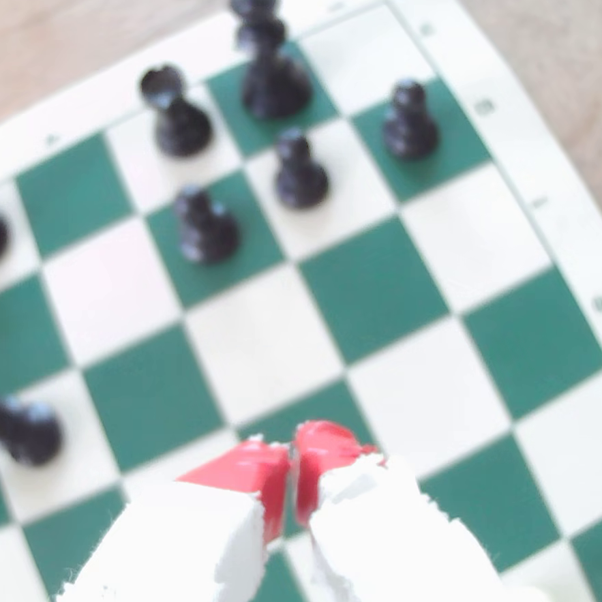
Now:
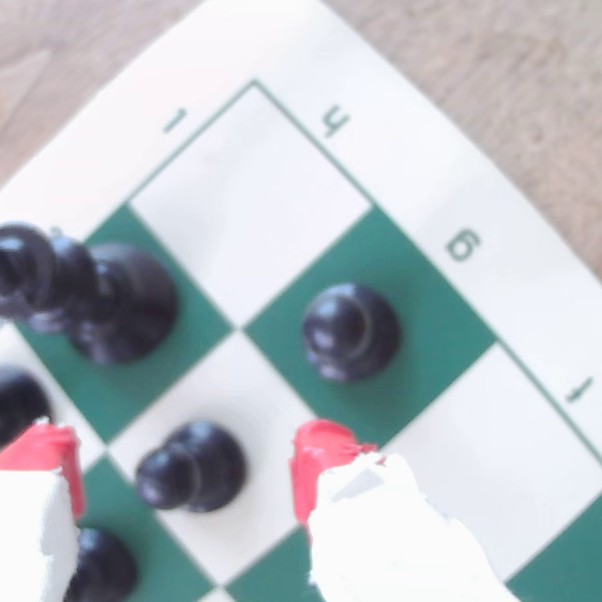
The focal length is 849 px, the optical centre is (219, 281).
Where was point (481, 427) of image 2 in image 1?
[475, 204]
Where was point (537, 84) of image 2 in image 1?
[548, 45]
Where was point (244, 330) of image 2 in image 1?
[348, 119]
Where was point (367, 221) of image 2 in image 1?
[432, 82]
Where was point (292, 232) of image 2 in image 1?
[389, 77]
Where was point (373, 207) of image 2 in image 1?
[437, 76]
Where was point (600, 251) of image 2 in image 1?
[567, 135]
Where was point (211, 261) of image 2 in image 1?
[337, 80]
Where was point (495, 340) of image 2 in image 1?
[492, 160]
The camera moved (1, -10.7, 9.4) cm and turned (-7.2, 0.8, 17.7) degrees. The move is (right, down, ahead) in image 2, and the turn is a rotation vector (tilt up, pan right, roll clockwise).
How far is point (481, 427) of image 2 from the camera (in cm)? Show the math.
Match in image 1: (475, 204)
Lens distortion: too large to triangulate
Depth ≈ 15.5 cm
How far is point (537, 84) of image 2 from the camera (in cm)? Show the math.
Match in image 1: (548, 45)
Lens distortion: too large to triangulate
Depth ≈ 16.3 cm
